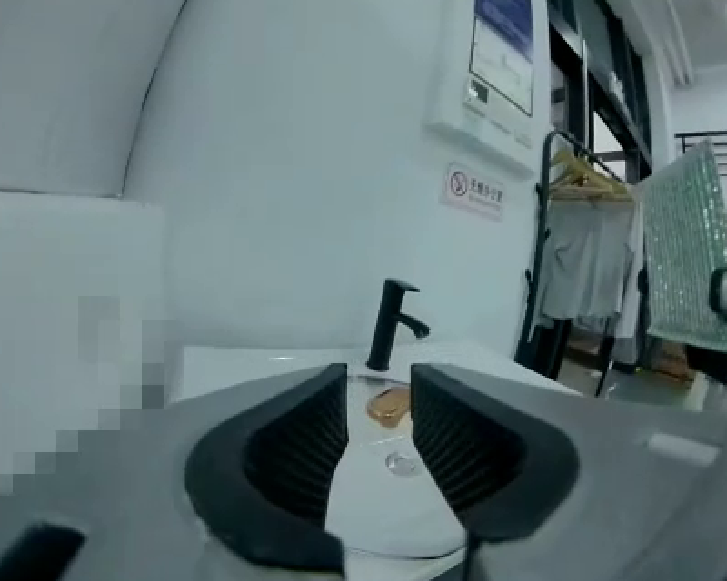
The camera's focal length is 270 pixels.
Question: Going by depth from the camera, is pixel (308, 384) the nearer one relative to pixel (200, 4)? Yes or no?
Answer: yes

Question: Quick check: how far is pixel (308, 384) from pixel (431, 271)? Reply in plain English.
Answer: Measured point to point, pixel (308, 384) and pixel (431, 271) are 59.8 cm apart.

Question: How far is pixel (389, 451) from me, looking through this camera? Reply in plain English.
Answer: The z-distance from the camera to pixel (389, 451) is 36.3 cm.

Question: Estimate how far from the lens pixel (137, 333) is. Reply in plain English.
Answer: The estimated depth of pixel (137, 333) from the camera is 41.3 cm.

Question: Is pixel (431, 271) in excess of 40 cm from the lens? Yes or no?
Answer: yes

